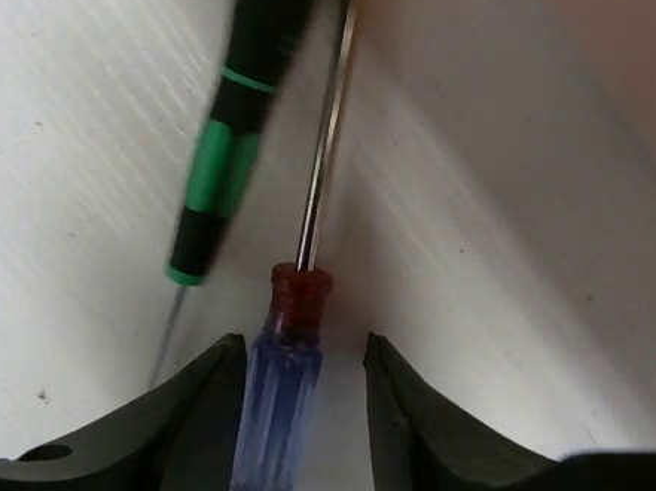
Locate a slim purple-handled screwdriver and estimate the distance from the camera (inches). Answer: <277, 418>, 5.5 inches
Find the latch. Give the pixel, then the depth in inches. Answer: No latch in this image.
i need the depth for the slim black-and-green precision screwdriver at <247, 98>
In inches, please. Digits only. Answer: 4.9
